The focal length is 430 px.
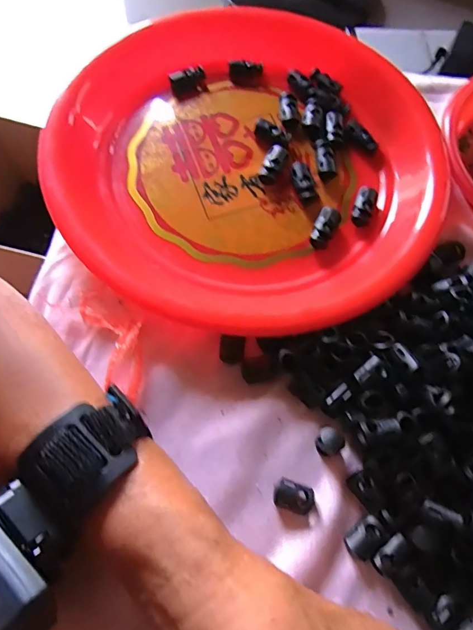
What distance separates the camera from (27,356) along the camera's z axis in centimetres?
19.5

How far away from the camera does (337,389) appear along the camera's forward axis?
24.0cm

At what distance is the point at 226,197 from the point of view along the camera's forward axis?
292 millimetres

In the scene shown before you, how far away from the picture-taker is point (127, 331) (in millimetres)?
246

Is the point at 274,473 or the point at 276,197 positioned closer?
the point at 274,473

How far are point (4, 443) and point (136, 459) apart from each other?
5.6cm

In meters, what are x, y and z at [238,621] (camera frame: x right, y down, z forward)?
(0.001, 0.100, 0.142)

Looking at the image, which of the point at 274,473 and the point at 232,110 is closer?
the point at 274,473

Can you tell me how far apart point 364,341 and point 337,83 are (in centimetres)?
20.6

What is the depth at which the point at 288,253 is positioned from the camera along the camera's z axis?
0.923ft

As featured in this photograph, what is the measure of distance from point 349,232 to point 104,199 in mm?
162

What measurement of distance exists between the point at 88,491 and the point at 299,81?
1.022 feet

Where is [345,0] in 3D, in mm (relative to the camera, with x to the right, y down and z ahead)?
(287, -830, 1134)

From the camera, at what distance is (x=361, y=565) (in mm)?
218

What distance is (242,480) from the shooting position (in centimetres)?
22.7

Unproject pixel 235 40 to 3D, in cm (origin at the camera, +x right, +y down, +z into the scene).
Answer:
(0.0, -21.4, 33.6)

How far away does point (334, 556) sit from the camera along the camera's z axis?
21.7 cm

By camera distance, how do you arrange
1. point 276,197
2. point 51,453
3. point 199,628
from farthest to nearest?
point 276,197 → point 51,453 → point 199,628

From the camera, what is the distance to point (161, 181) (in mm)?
297

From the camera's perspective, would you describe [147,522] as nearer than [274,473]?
Yes

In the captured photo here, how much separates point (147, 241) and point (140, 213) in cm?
2.6

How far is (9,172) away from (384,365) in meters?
0.759

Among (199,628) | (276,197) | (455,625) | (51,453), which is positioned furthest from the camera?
(276,197)
